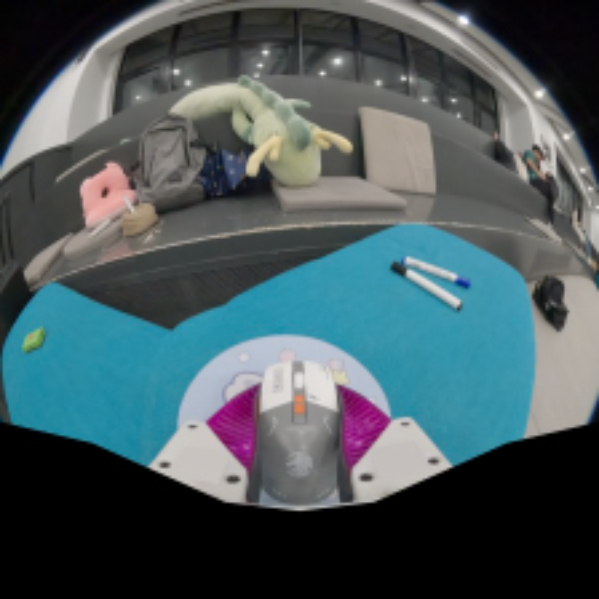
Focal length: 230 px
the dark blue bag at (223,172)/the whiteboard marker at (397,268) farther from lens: dark blue bag
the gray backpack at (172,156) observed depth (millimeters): 711
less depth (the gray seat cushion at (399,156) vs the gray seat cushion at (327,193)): gray seat cushion at (327,193)
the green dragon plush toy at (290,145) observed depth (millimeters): 674
